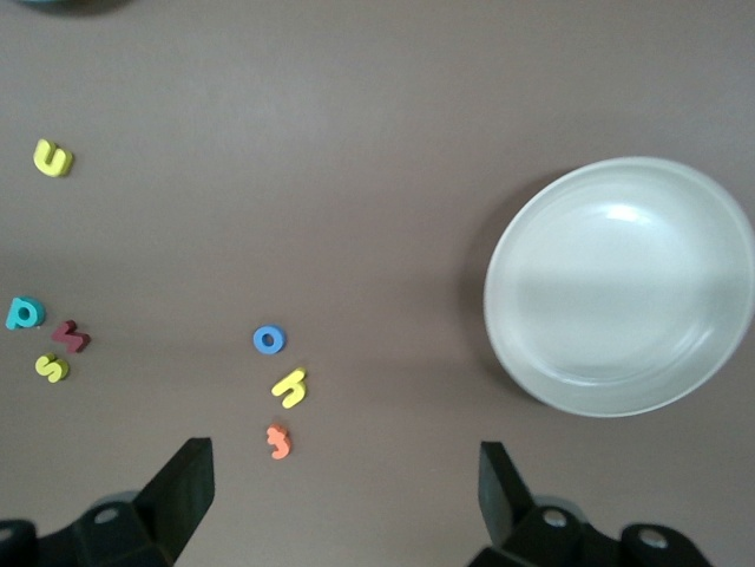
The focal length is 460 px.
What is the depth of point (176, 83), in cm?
35.6
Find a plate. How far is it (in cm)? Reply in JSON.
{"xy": [618, 284], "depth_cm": 35.7}
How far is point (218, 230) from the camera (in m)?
0.377
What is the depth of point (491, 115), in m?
0.343
